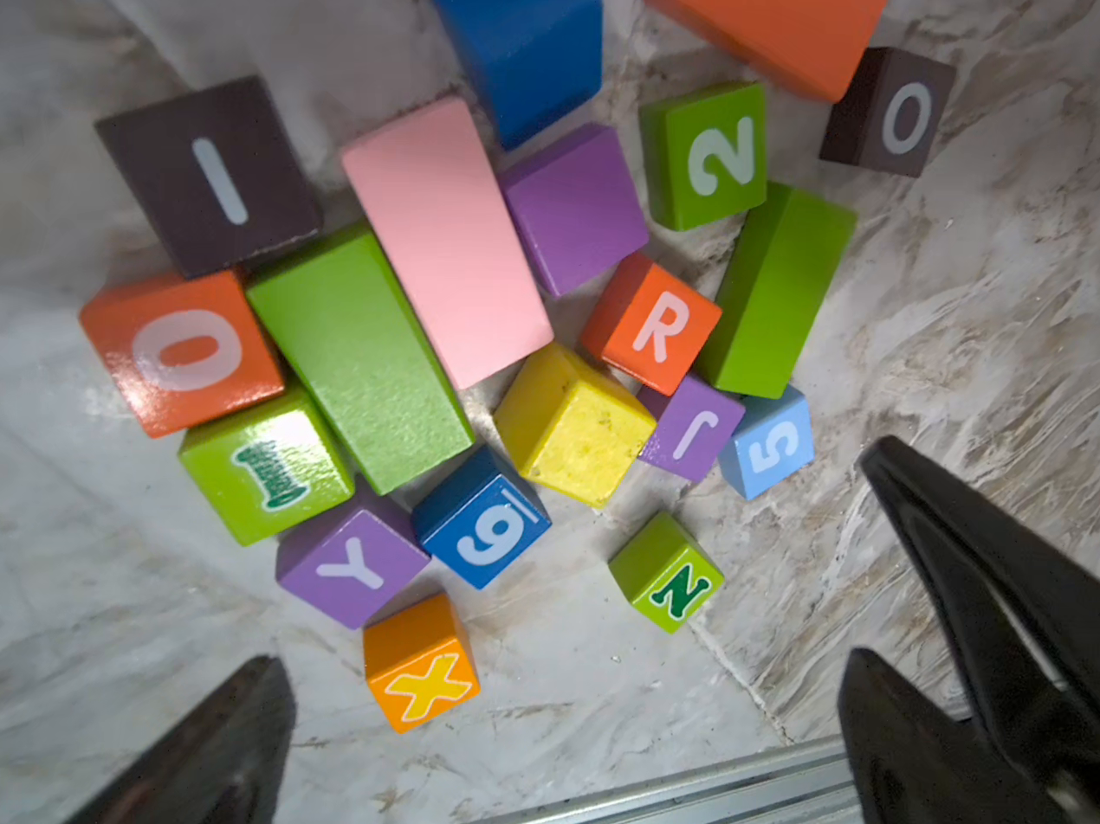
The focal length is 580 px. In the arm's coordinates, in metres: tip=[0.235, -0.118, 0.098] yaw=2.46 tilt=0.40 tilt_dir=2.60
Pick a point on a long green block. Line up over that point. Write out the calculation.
Long green block: pixel (774, 289)
Going straight down, the gripper lands at: (461, 449)
Offset right in the picture ≈ 0.098 m
Offset up in the picture ≈ 0.030 m
Picture right, in the arm's axes = (cos(yaw), sin(yaw)) = (cos(2.46), sin(2.46)) = (-0.777, 0.630)
Picture up, in the arm's axes = (-sin(yaw), cos(yaw)) = (-0.630, -0.777)
Move = offset right × picture right + offset up × picture up = 0.098 × (-0.777, 0.630) + 0.030 × (-0.630, -0.777) = (-0.095, 0.038) m
Target = tip + move = (0.235, -0.118) + (-0.095, 0.038) = (0.140, -0.080) m
Distance to move = √((-0.095)² + 0.038²) = 0.102 m
Lined up already (within 0.02 m)? 0.102 ≥ 0.02, so no
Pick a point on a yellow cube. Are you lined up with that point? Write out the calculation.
Yellow cube: pixel (574, 428)
Going straight down, the gripper lands at: (461, 449)
Offset right in the picture ≈ 0.026 m
Offset up in the picture ≈ 0.008 m
Picture right, in the arm's axes = (cos(yaw), sin(yaw)) = (cos(2.46), sin(2.46)) = (-0.777, 0.630)
Picture up, in the arm's axes = (-sin(yaw), cos(yaw)) = (-0.630, -0.777)
Move = offset right × picture right + offset up × picture up = 0.026 × (-0.777, 0.630) + 0.008 × (-0.630, -0.777) = (-0.025, 0.010) m
Target = tip + move = (0.235, -0.118) + (-0.025, 0.010) = (0.210, -0.108) m
Distance to move = √((-0.025)² + 0.010²) = 0.027 m
Lined up (within 0.02 m)? 0.027 ≥ 0.02, so no
